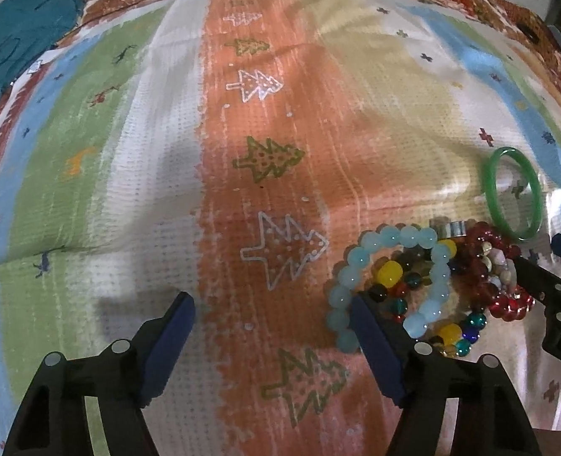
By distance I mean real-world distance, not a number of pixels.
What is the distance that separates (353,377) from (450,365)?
57mm

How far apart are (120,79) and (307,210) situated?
0.223m

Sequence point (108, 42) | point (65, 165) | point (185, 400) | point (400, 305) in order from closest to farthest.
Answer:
point (185, 400)
point (400, 305)
point (65, 165)
point (108, 42)

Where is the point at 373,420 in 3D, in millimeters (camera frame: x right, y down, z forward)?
(47, 95, 96)

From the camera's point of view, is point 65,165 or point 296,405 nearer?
point 296,405

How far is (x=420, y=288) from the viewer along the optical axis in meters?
0.122

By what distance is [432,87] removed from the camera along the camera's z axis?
17.8cm

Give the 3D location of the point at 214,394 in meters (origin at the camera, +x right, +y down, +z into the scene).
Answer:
(-0.030, 0.076, 0.098)

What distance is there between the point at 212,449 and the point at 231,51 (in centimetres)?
28.2

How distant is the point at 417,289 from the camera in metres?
0.122

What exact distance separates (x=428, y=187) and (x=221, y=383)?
0.152m

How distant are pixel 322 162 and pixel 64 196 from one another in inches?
7.02

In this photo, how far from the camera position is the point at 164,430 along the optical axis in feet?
0.285

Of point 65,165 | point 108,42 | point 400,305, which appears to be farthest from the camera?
point 108,42

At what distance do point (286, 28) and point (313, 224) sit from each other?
22.5 cm

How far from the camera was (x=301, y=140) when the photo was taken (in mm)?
156

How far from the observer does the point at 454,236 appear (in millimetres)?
122

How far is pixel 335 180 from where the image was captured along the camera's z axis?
0.458 ft

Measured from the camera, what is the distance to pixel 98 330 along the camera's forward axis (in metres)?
0.101

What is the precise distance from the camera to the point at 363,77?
0.179 m

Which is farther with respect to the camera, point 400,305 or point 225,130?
point 225,130

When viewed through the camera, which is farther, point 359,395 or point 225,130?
point 225,130

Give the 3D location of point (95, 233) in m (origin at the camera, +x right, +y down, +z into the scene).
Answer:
(-0.108, 0.003, 0.123)
